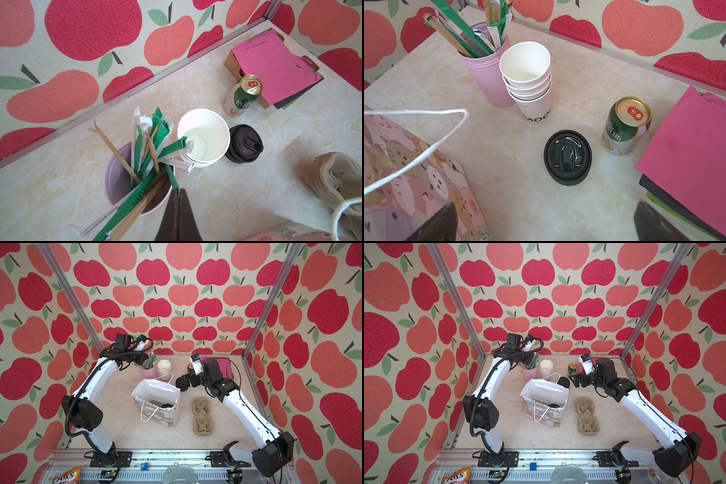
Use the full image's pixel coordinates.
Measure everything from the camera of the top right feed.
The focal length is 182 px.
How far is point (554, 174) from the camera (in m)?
0.329
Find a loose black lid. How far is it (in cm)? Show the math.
Location: (567, 157)
Edge pixels: (543, 157), (591, 157)
Size in pixels = 591 − 543 = 48 px
Actual size ≈ 8.7 cm
Distance = focal length × actual size / size in pixels = 182 × 8.7 / 48 = 33.0 cm
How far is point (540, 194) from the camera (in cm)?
35.4
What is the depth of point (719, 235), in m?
0.244
